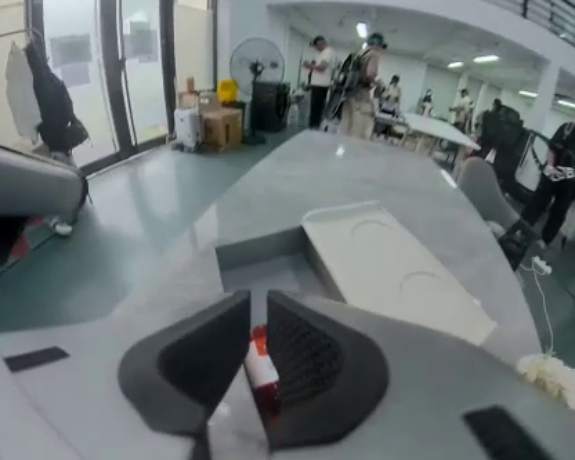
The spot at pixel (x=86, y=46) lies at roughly 0.98 m from the camera.
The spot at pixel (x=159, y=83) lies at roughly 1.99 m from the camera.
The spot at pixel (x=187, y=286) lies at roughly 0.28 m from the camera.
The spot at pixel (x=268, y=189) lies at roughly 0.50 m from the camera.
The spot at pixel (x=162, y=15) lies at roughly 1.45 m from the camera.
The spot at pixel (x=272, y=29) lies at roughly 3.04 m from the camera.
